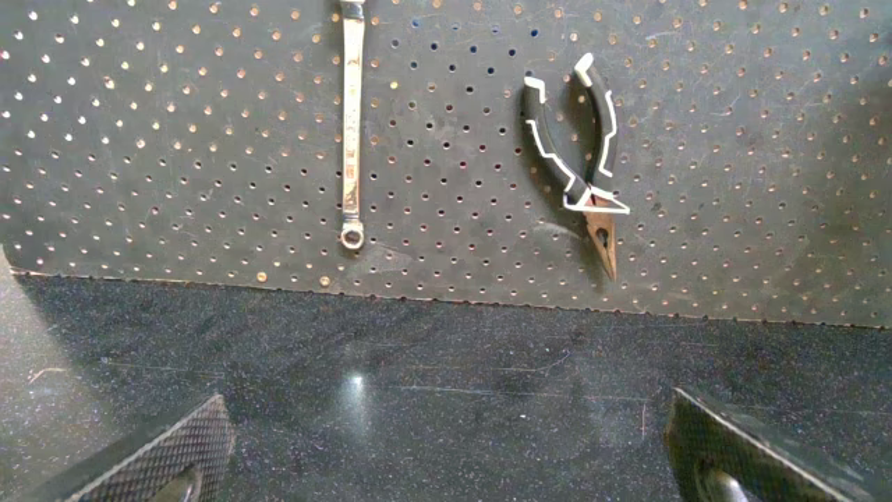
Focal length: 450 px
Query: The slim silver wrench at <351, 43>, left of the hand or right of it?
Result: Left.
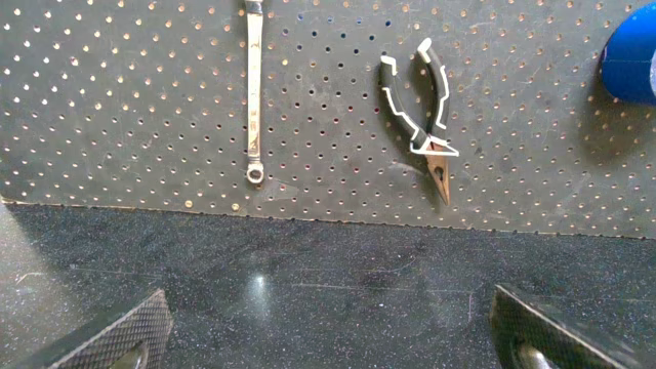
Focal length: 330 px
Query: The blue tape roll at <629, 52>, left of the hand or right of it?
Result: Right.
